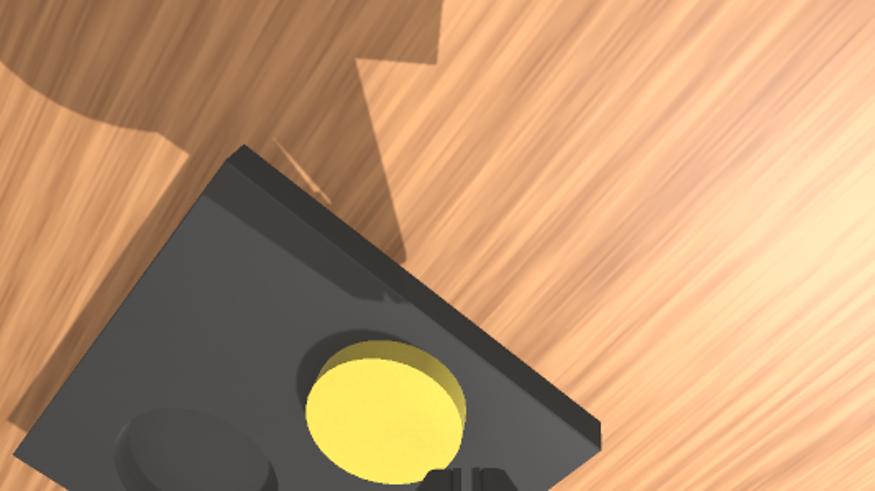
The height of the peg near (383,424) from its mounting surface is 0.3 inches.
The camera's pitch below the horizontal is 61°.
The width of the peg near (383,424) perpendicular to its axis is 1.7 inches.
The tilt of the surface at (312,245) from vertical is 90°.
